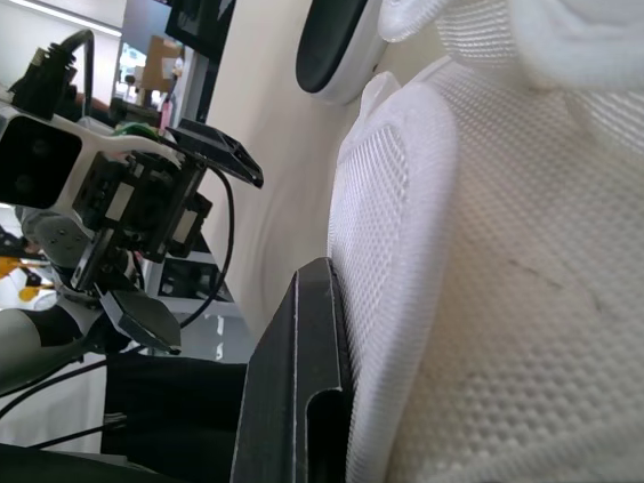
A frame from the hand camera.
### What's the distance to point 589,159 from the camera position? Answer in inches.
2.7

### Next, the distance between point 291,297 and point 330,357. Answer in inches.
0.6

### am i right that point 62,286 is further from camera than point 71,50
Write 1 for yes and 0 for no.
1

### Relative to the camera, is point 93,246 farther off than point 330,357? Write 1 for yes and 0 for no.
1

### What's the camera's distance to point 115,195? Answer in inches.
8.3

